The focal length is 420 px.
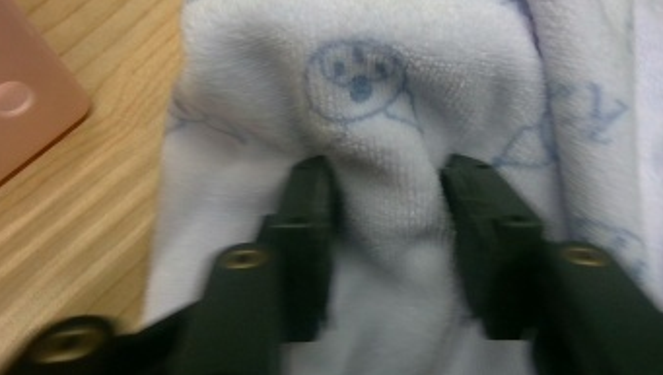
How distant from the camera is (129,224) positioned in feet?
0.386

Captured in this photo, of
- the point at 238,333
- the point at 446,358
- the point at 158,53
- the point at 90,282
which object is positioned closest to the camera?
the point at 238,333

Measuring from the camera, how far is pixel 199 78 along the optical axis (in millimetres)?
98

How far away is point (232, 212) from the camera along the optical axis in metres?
0.102

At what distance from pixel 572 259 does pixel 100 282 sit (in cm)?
11.0

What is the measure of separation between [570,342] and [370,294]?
0.045 m

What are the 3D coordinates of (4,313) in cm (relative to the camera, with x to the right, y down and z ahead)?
(-8.1, 3.1, 10.9)

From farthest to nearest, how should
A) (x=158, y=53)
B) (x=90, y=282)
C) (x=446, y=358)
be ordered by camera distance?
1. (x=158, y=53)
2. (x=90, y=282)
3. (x=446, y=358)

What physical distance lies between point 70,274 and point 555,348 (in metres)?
0.113

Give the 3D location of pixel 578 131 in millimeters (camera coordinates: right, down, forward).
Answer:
(56, -13, 93)

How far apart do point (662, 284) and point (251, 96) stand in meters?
0.107

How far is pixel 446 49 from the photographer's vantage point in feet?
0.300

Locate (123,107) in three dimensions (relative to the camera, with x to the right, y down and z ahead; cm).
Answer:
(-6.2, -2.4, 13.2)

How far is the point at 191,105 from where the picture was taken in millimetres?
105

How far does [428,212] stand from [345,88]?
33 millimetres

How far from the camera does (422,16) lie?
0.093 meters

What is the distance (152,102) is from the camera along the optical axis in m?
0.132

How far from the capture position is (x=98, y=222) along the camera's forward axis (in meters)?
0.118

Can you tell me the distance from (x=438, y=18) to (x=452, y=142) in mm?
28

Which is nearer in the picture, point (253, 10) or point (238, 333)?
point (238, 333)

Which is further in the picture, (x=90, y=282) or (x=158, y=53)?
(x=158, y=53)

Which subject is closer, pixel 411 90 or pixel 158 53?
pixel 411 90

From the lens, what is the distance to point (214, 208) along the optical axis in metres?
0.103
